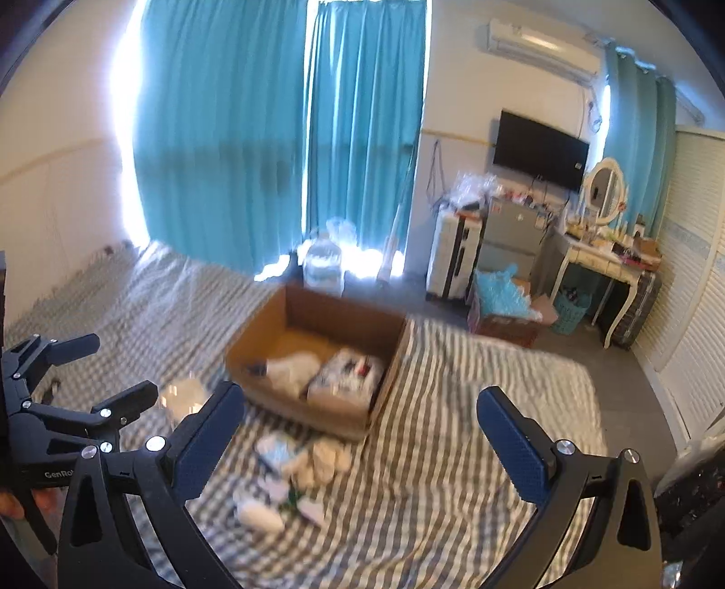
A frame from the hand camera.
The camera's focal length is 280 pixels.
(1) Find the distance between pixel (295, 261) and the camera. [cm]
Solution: Roughly 211.4 cm
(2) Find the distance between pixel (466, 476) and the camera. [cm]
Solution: Roughly 33.4 cm
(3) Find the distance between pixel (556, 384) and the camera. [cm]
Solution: Roughly 43.0 cm
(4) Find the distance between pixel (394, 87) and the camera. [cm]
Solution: Roughly 163.3 cm
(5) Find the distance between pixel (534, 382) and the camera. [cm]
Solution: Roughly 44.6 cm
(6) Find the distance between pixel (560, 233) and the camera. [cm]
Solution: Roughly 151.8 cm
